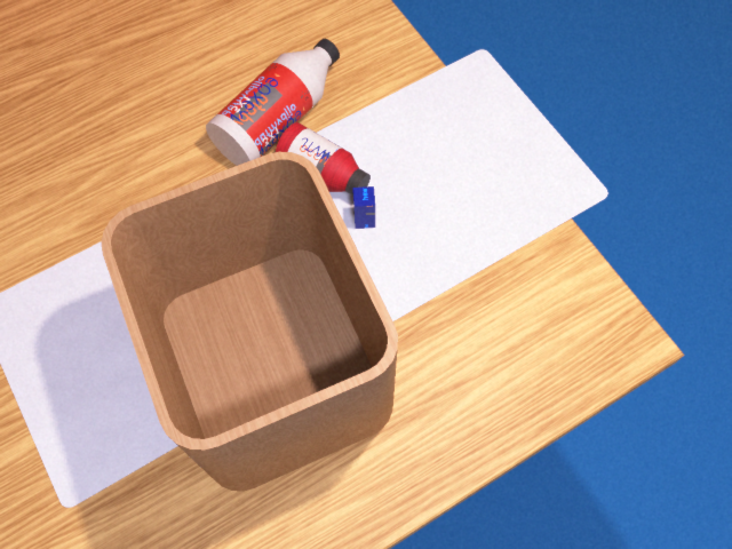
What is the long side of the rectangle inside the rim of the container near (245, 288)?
about 20.9 centimeters
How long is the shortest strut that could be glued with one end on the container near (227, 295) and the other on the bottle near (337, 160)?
about 6.3 centimeters
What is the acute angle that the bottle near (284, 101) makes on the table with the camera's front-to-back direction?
about 40°
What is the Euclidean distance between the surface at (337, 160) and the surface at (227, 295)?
about 18.7 centimeters
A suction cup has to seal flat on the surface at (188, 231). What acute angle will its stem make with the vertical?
about 90°
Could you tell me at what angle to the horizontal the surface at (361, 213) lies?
about 90°
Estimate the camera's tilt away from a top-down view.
about 25°
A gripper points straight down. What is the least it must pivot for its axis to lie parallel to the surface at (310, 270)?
about 90°
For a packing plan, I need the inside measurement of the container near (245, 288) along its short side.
about 17.8 centimeters
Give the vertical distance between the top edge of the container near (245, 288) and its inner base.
about 17.8 centimeters
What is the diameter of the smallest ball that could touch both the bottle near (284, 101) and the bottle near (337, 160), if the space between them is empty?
about 0.8 centimeters
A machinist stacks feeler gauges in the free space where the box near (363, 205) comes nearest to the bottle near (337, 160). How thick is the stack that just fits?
about 0.5 centimeters
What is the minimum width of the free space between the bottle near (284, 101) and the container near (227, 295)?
about 9.9 centimeters
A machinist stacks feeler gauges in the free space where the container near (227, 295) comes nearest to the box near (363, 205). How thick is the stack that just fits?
about 4.6 centimeters
